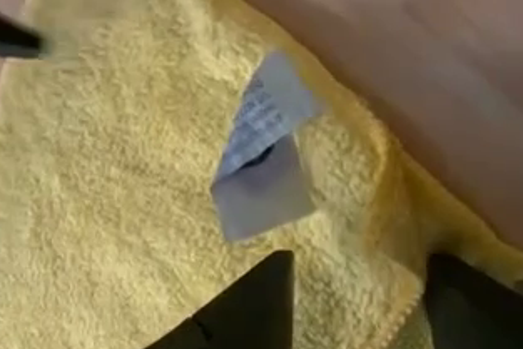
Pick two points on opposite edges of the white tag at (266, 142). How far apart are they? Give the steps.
Actual size ≈ 4.0 cm
Edges: (260, 233), (272, 53)
Size in the image = √((272 − 260)² + (233 − 53)²) = 180 px
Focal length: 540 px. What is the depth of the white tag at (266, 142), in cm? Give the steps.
Depth = focal length × actual size ÷ size in the image = 540 × 4.0 ÷ 180 = 12.0 cm
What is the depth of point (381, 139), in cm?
10.5
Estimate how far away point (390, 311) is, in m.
0.108
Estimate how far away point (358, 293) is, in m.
0.111
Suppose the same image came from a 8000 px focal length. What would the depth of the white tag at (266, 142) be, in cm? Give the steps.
Depth = focal length × actual size ÷ size in the image = 8000 × 4.0 ÷ 180 = 177.8 cm
